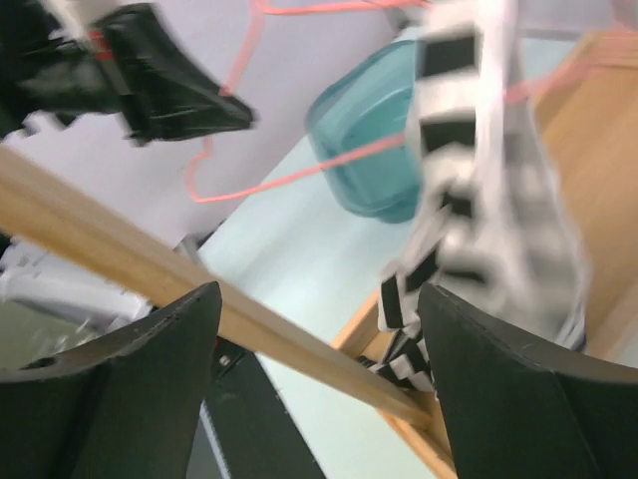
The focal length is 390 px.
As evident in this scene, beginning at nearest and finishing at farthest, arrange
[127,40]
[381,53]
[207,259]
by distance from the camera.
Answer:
[127,40]
[381,53]
[207,259]

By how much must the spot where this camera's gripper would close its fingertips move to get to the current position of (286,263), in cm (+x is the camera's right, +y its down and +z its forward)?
(-6.5, 2.3, 55.1)

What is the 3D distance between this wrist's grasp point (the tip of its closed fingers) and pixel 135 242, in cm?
8.6

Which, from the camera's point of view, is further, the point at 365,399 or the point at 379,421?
the point at 379,421

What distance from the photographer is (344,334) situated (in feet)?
1.618

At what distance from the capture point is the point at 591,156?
0.484m

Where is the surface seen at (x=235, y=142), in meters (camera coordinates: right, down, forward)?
(-0.200, -0.228, 0.891)

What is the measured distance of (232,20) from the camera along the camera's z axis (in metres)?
0.768

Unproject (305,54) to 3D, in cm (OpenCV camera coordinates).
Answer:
(-4.0, -42.2, 87.4)

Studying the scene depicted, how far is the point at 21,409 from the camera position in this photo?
51 mm

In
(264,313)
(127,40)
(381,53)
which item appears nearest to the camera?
(264,313)

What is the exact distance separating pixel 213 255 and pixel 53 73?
0.547m

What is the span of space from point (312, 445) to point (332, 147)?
1.665ft

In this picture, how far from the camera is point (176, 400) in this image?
0.334 feet

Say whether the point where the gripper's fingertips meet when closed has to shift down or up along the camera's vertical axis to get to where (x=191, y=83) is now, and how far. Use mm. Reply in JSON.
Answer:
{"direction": "up", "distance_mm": 148}

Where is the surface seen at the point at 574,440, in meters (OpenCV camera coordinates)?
(0.039, 0.030, 0.059)

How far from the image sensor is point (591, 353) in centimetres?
34.2

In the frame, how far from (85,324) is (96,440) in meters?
0.998

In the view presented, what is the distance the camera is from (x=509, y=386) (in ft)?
0.249

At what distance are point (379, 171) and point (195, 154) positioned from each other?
0.422 meters

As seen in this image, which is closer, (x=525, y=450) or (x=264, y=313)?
(x=525, y=450)

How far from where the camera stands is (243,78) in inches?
32.79

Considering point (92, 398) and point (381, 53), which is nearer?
point (92, 398)

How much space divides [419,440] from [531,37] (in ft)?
2.170

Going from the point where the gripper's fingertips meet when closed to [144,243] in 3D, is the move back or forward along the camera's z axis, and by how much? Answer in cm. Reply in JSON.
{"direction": "forward", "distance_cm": 2.9}

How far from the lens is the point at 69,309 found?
87.2cm

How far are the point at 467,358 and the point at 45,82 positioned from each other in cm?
38.9
